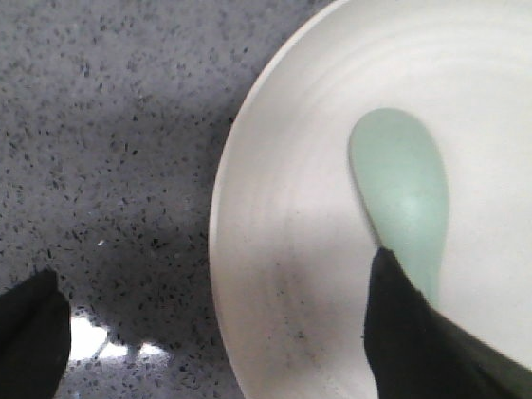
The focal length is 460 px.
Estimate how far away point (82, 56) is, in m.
0.20
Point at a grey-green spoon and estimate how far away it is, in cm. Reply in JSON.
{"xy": [395, 158], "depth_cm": 18.5}
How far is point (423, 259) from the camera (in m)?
0.19
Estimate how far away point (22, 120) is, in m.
0.19
